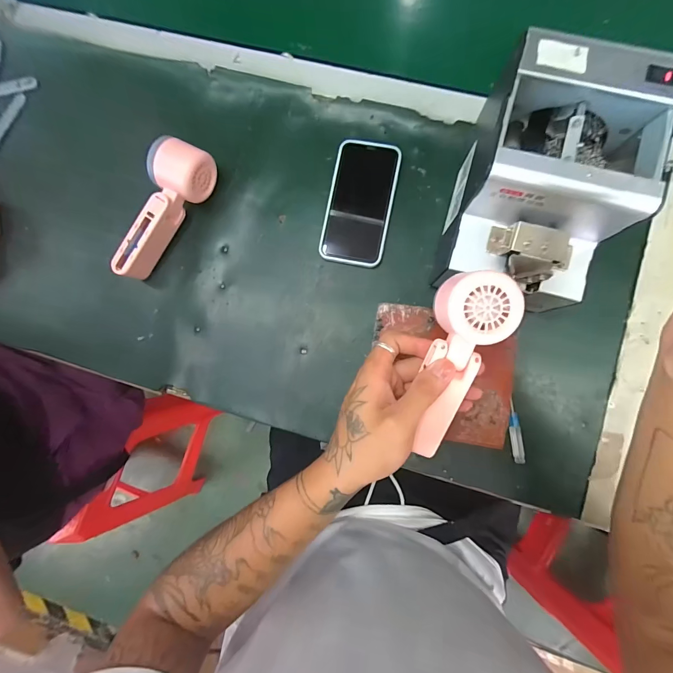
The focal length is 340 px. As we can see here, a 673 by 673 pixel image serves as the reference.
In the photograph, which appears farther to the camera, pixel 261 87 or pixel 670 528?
pixel 261 87

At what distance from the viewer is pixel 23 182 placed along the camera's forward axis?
1.461ft

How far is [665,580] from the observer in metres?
0.247

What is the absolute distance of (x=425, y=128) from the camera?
400 millimetres

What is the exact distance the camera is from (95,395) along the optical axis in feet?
1.878

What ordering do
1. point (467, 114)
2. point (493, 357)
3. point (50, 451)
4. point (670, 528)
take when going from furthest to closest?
point (50, 451) → point (467, 114) → point (493, 357) → point (670, 528)

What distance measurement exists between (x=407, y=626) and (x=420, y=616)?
19 mm

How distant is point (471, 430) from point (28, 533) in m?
0.636

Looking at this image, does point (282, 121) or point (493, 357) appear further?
point (282, 121)

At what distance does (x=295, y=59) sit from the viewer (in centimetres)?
42.3

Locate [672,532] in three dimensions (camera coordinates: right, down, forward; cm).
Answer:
(22.9, 13.3, 23.2)

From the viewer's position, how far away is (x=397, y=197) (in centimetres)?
40.0

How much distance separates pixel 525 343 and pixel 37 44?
714 millimetres

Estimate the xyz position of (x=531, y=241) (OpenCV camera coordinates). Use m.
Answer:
(0.165, -0.080, 0.286)

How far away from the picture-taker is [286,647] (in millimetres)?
262

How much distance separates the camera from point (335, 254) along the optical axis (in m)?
0.401

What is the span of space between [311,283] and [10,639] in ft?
4.692

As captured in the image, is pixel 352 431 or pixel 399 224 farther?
pixel 399 224

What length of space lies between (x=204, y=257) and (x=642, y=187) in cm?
41.6

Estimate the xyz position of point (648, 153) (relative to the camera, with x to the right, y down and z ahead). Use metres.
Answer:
(0.242, -0.142, 0.261)

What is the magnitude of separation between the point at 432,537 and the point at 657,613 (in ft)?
0.785

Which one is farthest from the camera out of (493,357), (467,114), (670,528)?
(467,114)

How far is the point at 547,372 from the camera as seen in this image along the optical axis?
0.380 meters
